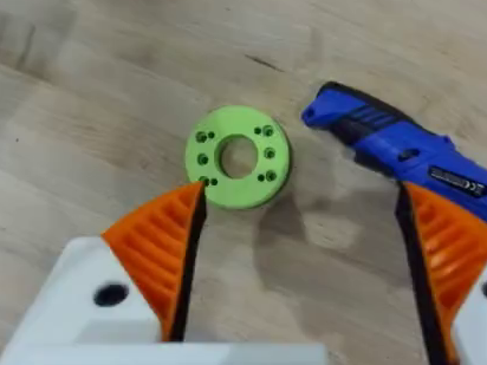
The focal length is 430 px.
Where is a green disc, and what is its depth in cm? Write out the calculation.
Location: (231, 122)
Opposite edges: (202, 121), (274, 193)
Apparent span = sqrt((274 - 202)**2 + (193 - 121)**2) = 102 px
Physical span ~ 8.6 cm
Distance from the camera = focal length * physical span / apparent span = 430 * 8.6 / 102 = 36.3 cm
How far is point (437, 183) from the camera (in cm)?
32.5
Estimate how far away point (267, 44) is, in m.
0.380
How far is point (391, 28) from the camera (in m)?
0.372
